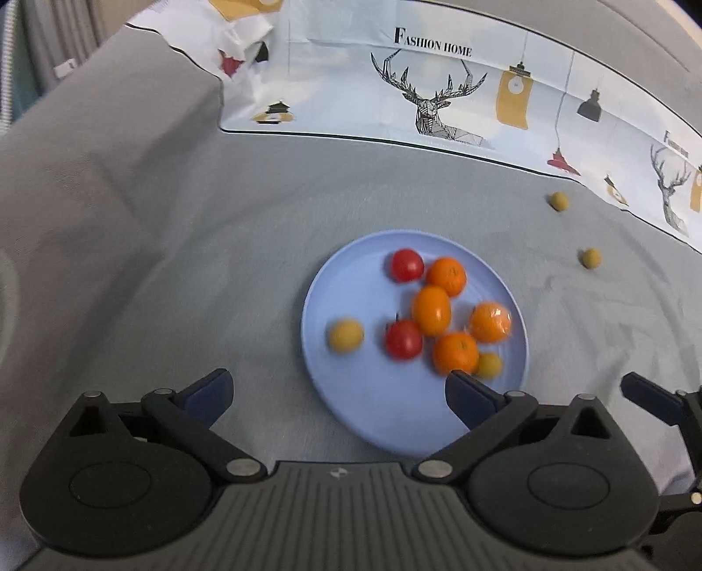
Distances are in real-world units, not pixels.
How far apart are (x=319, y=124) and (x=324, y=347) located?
1.027 ft

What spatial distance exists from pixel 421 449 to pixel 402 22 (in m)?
0.543

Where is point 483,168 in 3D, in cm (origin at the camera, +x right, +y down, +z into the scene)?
(19.1, -16.9, 39.1)

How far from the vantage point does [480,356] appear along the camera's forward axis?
0.250 metres

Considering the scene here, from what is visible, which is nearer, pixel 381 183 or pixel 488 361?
pixel 488 361

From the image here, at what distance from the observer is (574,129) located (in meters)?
0.430

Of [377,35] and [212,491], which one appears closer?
[212,491]

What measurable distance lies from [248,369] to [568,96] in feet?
2.093

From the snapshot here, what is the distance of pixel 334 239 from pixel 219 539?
285 millimetres

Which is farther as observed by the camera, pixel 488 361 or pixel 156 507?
pixel 488 361

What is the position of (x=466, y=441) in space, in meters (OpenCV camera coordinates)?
(0.030, 0.035, 0.069)

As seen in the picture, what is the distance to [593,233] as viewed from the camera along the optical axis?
359 millimetres

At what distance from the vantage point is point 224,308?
0.264 meters

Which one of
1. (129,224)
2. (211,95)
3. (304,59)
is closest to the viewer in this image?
(129,224)

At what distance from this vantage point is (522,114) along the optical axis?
0.437m

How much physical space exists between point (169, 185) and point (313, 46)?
1.081 feet

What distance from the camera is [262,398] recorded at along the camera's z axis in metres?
0.232

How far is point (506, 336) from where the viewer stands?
254 millimetres

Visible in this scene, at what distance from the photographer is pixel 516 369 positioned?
0.245 metres

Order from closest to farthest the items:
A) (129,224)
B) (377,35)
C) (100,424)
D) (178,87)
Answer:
(100,424) → (129,224) → (178,87) → (377,35)

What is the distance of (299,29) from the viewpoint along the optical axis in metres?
0.375

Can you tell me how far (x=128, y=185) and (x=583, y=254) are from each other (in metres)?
0.501

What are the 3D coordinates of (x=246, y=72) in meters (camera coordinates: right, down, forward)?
(-0.143, -0.330, 0.391)
